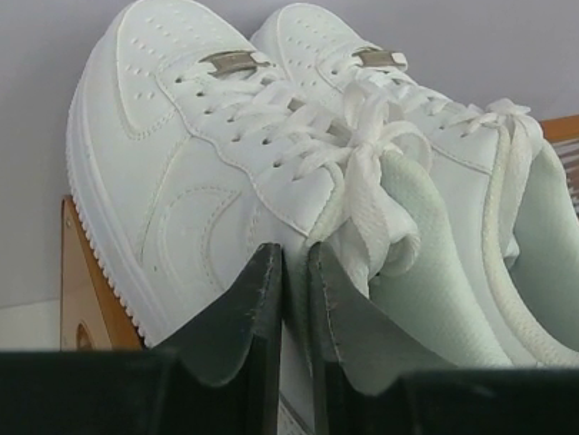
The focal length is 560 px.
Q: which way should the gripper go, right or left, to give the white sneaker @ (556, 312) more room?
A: left
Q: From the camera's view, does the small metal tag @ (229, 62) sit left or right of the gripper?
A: left
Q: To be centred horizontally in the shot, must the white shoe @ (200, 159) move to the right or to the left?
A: right
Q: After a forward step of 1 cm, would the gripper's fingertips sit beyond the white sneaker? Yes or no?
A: no
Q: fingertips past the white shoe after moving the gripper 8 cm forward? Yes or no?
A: yes
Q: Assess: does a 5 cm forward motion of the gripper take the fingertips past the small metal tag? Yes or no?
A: no
